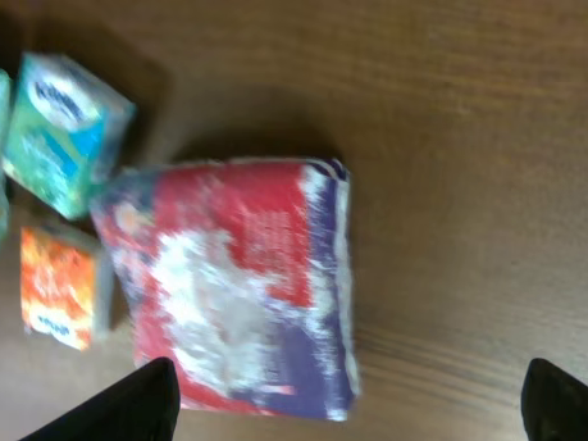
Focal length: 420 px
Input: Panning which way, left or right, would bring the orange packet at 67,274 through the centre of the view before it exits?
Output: Left.
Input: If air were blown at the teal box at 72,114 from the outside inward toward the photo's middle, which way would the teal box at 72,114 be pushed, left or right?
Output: Right.
